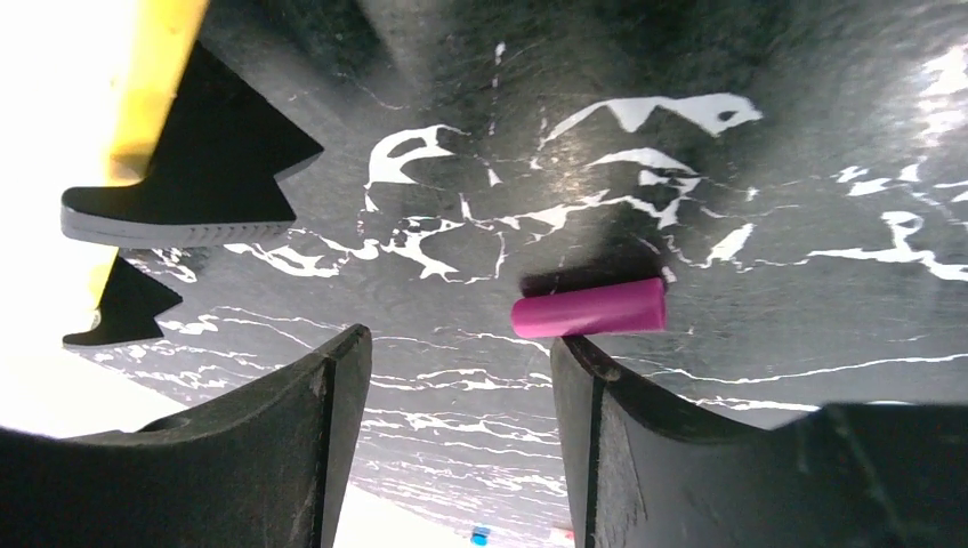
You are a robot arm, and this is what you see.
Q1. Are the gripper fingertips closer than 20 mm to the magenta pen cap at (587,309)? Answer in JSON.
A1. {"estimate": false}

